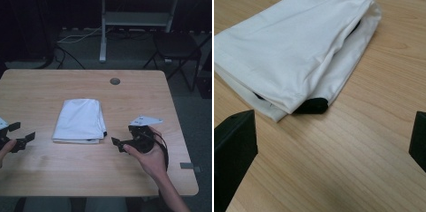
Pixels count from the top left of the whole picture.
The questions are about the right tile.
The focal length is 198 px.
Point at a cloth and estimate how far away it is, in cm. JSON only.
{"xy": [291, 49], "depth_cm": 22.5}
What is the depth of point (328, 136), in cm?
17.2
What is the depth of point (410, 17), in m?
0.265
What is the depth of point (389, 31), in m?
0.253
